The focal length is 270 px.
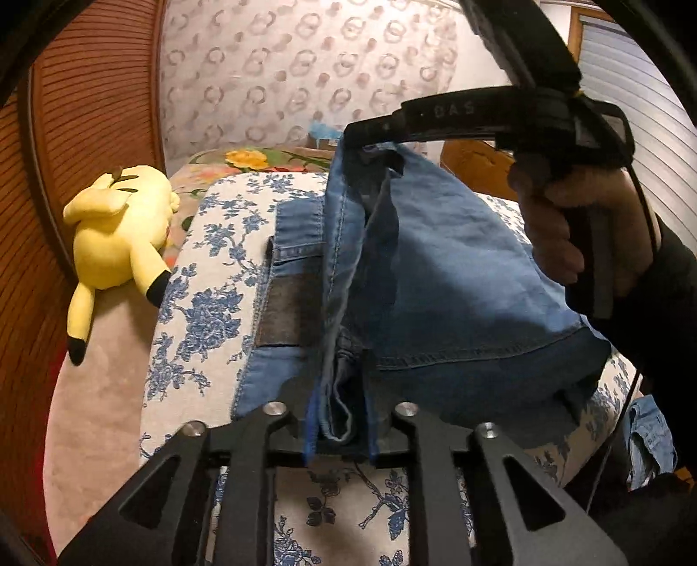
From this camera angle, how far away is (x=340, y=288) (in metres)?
0.141

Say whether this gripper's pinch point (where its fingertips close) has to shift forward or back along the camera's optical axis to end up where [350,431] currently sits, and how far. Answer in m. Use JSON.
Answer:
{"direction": "back", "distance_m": 0.032}

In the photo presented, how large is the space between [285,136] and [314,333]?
197.0 cm

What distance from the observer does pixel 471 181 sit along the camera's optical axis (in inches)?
67.77

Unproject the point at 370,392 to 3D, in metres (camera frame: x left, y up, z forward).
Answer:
(-0.010, -0.033, 0.084)

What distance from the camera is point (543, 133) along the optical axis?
0.286 ft

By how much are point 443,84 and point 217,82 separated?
166.8 centimetres

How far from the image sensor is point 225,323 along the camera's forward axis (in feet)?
0.605

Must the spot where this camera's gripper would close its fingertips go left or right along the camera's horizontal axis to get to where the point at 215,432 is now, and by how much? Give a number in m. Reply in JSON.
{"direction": "left", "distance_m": 0.037}

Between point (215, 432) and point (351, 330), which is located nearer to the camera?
point (215, 432)

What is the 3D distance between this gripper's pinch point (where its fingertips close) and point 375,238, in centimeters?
7.3

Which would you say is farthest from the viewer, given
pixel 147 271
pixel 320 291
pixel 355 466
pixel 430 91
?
pixel 430 91

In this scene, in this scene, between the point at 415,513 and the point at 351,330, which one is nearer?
the point at 415,513

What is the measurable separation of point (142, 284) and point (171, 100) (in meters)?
1.871

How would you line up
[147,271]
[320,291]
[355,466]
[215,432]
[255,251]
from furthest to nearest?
[147,271], [255,251], [320,291], [355,466], [215,432]

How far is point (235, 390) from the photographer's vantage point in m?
0.151

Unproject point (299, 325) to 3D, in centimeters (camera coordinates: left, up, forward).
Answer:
(2.6, -2.1, 17.2)

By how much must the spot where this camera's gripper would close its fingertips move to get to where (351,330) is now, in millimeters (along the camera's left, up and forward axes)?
(-6, 16, 4)

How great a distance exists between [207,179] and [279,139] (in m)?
1.129

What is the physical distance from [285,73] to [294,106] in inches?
10.41

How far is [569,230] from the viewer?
0.119 metres

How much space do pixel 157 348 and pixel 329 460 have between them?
0.137m

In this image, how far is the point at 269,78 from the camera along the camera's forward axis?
136.0 centimetres

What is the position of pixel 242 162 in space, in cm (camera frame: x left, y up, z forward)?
(42.8, 56.9, 102.1)

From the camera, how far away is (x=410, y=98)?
1.598 metres

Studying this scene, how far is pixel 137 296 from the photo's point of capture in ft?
1.391

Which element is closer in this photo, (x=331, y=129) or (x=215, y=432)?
(x=215, y=432)
